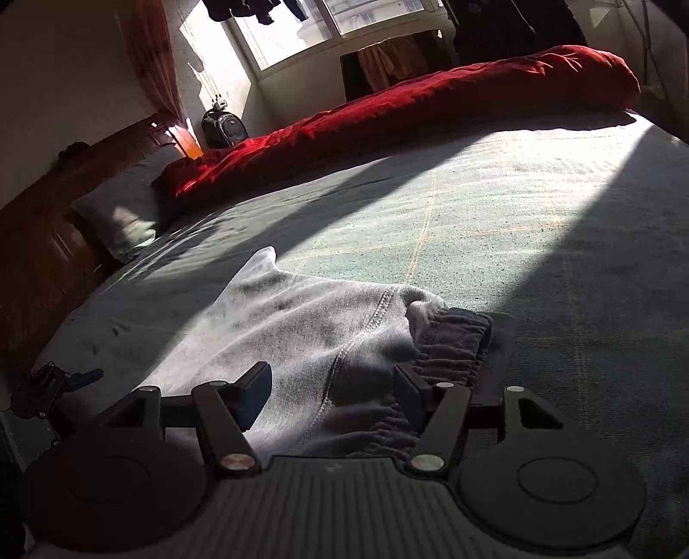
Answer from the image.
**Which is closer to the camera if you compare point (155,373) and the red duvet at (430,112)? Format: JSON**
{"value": "point (155,373)"}

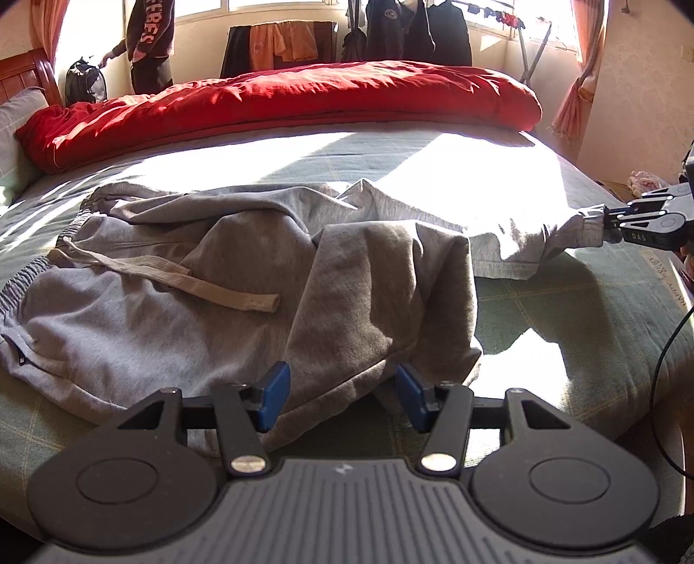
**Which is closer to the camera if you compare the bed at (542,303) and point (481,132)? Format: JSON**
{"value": "bed at (542,303)"}

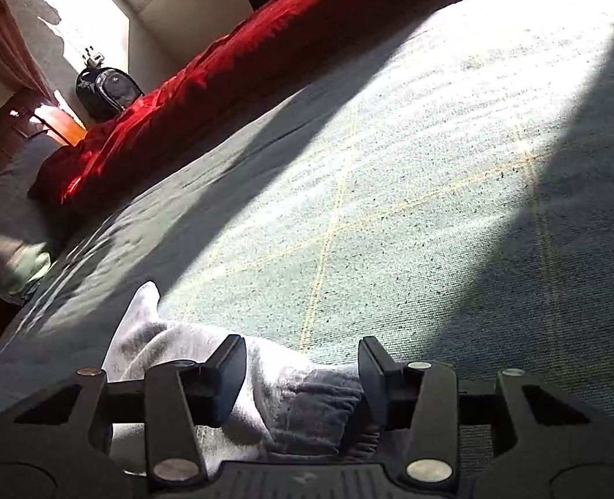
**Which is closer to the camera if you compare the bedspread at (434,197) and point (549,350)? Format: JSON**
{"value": "point (549,350)"}

